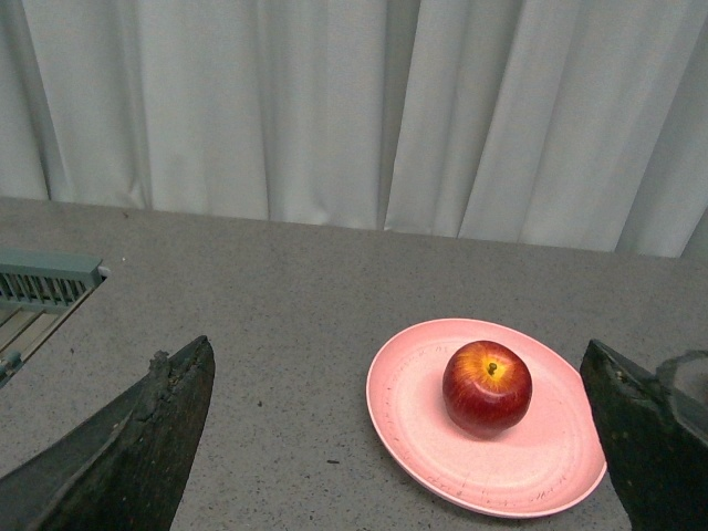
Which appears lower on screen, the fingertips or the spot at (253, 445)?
the spot at (253, 445)
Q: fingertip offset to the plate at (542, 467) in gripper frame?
right: 6.2 in / down: 11.0 in / forward: 6.8 in
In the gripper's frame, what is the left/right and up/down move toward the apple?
right: 4.2 in / down: 8.3 in
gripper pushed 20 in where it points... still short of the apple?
no
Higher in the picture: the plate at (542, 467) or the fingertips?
the fingertips
